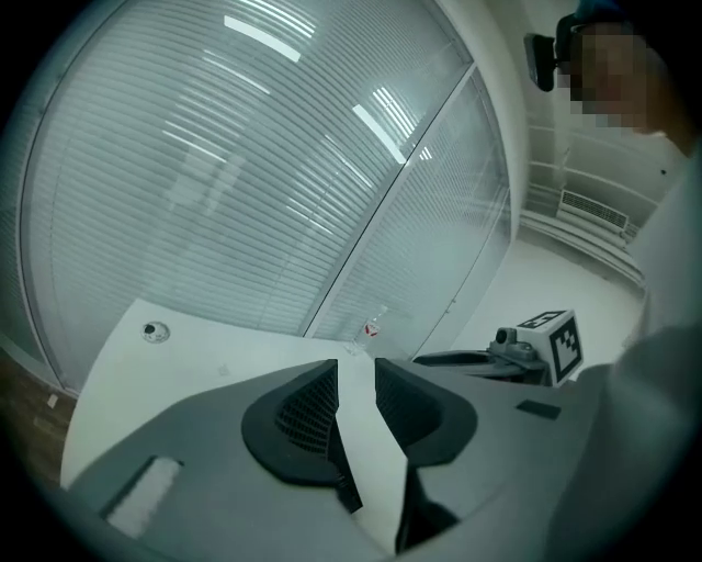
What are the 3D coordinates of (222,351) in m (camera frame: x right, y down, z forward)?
(-0.309, 0.171, 0.316)

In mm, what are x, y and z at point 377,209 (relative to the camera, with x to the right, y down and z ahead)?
(81, -224, 497)

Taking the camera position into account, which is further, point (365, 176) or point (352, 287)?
point (352, 287)

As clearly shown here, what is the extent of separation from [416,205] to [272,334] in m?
0.71

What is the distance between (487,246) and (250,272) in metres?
1.73

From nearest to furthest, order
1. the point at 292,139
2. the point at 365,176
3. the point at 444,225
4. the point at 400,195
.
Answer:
the point at 292,139, the point at 365,176, the point at 400,195, the point at 444,225

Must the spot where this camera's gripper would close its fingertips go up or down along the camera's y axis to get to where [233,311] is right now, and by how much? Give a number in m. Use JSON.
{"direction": "down", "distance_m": 0.040}

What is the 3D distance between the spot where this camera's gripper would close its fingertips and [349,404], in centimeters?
40.4

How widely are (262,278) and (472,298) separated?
187.0cm

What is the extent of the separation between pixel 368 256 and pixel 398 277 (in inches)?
8.78

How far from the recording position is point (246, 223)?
14.26 inches

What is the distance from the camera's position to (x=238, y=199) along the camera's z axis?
0.33 metres

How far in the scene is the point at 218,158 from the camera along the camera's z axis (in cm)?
26.0

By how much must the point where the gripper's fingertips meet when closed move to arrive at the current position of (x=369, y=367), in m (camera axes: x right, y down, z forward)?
(0.060, 0.295, 0.503)

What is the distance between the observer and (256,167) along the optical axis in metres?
0.32

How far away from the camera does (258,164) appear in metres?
0.31

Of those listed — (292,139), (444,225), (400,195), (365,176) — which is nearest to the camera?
(292,139)

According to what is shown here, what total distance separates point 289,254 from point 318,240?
0.320 feet

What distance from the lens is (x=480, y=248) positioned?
1158 millimetres

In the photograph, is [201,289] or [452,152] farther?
[452,152]

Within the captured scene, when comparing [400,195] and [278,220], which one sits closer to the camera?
[278,220]

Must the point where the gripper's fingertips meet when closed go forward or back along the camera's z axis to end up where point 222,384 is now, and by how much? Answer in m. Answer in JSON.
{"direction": "forward", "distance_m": 0.140}

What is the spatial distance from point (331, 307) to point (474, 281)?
1439 mm

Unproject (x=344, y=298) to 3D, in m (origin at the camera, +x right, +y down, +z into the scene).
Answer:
(-0.027, 0.070, 0.629)

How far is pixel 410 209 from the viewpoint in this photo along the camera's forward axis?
1.990 ft

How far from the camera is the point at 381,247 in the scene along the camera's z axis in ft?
2.02

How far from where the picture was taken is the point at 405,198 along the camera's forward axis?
0.57 meters
